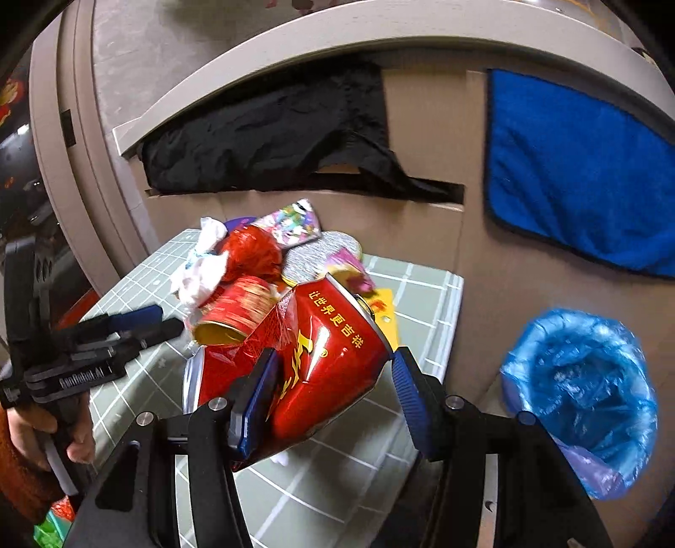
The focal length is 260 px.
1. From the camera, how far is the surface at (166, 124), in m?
0.391
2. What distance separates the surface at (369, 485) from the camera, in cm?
14.4
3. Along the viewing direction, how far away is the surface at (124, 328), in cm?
17.6
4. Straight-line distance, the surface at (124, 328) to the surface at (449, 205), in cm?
35.8
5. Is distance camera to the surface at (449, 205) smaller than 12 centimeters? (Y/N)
N.
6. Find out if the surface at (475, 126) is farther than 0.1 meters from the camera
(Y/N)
Y.
